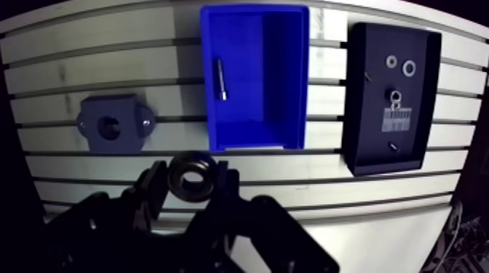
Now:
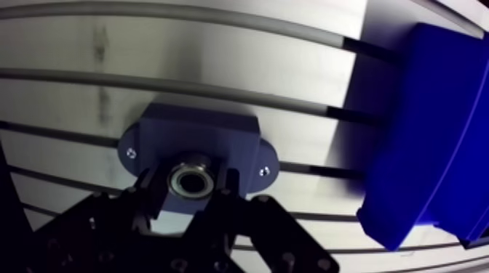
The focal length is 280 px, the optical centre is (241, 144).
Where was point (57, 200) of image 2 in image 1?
[51, 168]
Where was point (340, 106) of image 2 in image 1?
[178, 76]
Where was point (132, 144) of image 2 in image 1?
[82, 120]
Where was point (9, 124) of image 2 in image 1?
[21, 125]
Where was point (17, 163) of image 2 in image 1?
[27, 147]
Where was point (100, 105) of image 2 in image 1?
[66, 103]
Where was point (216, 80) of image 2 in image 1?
[113, 78]
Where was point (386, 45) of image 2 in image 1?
[194, 34]
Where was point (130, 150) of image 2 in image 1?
[82, 123]
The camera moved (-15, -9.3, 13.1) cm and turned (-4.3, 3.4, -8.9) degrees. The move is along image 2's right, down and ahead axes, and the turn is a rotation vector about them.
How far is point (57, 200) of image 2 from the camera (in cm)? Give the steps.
Same point in image 1: (51, 168)
Lens distortion: too large to triangulate
Depth by eye: about 22.7 cm
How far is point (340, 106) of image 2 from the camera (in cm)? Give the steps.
Same point in image 1: (178, 76)
Lens distortion: too large to triangulate
Depth by eye: about 18.6 cm
